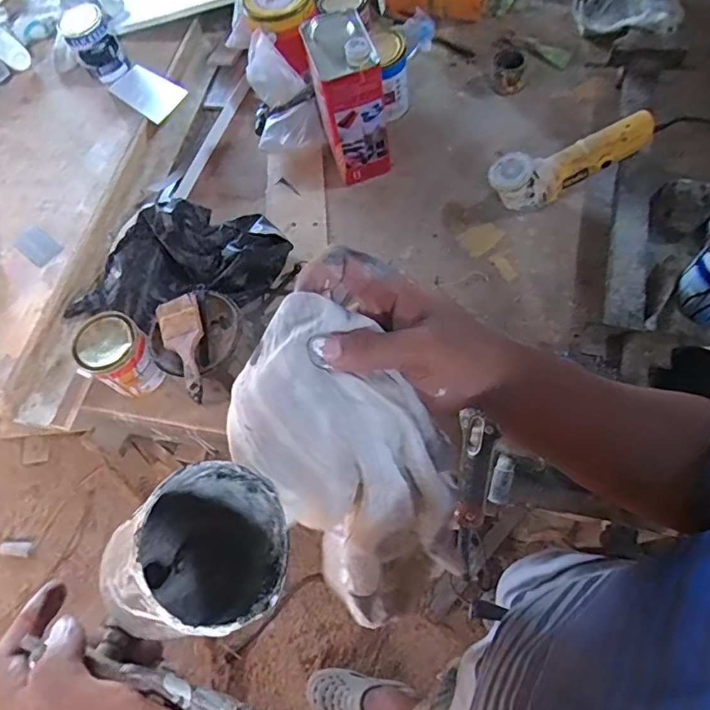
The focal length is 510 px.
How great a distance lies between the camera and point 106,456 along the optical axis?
65.07 inches

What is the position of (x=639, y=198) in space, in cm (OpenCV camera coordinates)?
(50.3, -27.7, 90.0)

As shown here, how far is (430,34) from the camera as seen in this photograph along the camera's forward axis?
1.144m

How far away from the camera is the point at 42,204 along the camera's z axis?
113.1 centimetres

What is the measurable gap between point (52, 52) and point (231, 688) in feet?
5.637

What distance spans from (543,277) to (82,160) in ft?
3.388

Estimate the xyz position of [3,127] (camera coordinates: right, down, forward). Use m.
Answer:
(-0.860, -0.555, 1.259)

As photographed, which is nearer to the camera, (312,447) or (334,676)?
(312,447)

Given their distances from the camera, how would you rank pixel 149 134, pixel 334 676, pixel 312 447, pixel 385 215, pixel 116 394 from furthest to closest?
pixel 334 676 > pixel 149 134 > pixel 385 215 > pixel 116 394 > pixel 312 447

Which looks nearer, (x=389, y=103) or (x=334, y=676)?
(x=389, y=103)

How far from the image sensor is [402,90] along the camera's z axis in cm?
103.7

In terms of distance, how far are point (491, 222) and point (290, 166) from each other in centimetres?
44.0

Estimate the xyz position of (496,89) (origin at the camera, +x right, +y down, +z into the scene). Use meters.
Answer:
(0.293, -0.552, 1.063)

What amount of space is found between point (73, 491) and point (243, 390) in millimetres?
1644

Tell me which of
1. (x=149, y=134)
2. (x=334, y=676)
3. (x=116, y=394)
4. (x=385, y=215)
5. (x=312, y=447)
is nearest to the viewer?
(x=312, y=447)

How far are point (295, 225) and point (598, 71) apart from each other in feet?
2.358

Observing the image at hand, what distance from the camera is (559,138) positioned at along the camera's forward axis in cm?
104.9

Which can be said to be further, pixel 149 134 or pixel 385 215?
pixel 149 134

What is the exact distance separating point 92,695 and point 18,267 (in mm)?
1052

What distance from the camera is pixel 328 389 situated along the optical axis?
0.959ft

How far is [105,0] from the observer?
1304 millimetres

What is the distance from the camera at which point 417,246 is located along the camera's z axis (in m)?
0.952

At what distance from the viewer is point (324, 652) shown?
1352mm
